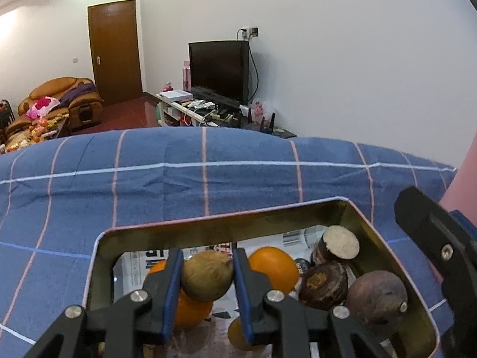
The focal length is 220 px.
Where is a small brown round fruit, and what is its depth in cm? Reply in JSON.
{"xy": [208, 274], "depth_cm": 9.9}
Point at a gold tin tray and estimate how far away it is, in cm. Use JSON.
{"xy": [218, 232], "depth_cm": 16.1}
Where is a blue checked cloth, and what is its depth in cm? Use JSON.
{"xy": [40, 204], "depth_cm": 20.5}
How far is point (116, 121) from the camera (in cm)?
282.7
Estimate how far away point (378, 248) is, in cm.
12.2
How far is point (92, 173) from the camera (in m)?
0.206
